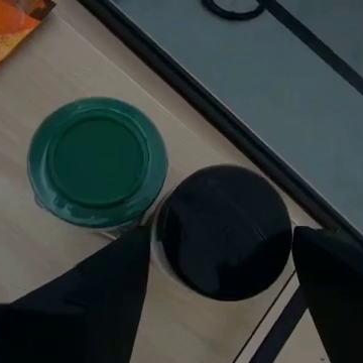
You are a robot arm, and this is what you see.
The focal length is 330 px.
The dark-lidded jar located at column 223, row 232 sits 1.3 cm from the gripper's fingertips.
